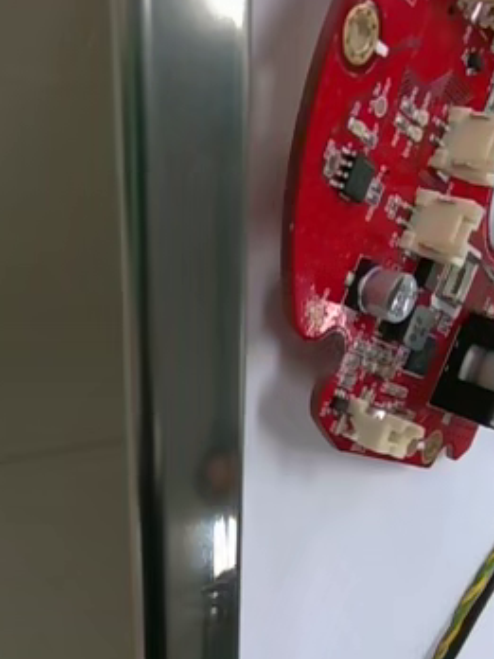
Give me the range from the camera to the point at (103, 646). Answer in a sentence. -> The depth at the point at (103, 646) is 0.132 metres.
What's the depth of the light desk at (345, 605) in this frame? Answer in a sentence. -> From the lens, the light desk at (345, 605) is about 0.166 metres away.
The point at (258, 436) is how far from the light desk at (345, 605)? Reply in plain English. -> Straight-line distance, the light desk at (345, 605) to the point at (258, 436): 0.055 metres.
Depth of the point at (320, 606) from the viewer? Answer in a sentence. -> The camera is separated from the point at (320, 606) by 0.161 metres.
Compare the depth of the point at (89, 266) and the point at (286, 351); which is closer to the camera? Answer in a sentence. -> Comparing how far the point at (89, 266) and the point at (286, 351) are from the camera, the nearer is the point at (89, 266).
